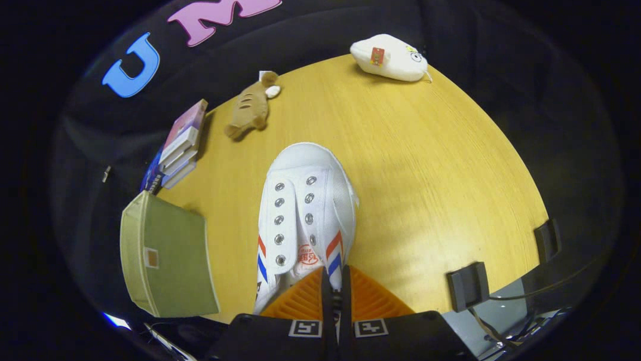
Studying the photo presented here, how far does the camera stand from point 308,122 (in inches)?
16.73

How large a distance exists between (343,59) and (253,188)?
561 mm

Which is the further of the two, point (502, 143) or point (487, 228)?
point (502, 143)

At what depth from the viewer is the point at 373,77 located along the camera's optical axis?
1.447ft

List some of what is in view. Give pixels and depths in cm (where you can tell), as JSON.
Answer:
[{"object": "green fabric storage box", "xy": [166, 260]}, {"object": "white canvas shoe", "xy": [304, 207]}, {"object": "brown plush toy", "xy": [250, 111], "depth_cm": 44.7}, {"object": "white plush toy", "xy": [390, 57], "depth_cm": 31.8}, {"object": "pale wooden table", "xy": [441, 165], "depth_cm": 27.3}]

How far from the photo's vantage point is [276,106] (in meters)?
0.505

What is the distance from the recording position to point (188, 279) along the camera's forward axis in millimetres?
266

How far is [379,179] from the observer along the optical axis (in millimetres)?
299

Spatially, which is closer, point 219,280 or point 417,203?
point 417,203

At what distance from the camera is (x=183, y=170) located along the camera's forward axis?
0.499 m

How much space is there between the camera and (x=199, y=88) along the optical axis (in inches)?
23.22

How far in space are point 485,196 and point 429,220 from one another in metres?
0.109

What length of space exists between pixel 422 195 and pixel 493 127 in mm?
248

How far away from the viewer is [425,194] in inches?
10.29

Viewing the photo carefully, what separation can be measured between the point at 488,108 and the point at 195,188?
1121 mm

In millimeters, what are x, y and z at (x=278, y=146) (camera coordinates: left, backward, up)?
(93, -420, 87)

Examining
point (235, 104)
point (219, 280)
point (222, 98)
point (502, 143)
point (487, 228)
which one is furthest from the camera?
point (222, 98)

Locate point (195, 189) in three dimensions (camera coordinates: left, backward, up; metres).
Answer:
(0.351, -0.467, -0.022)
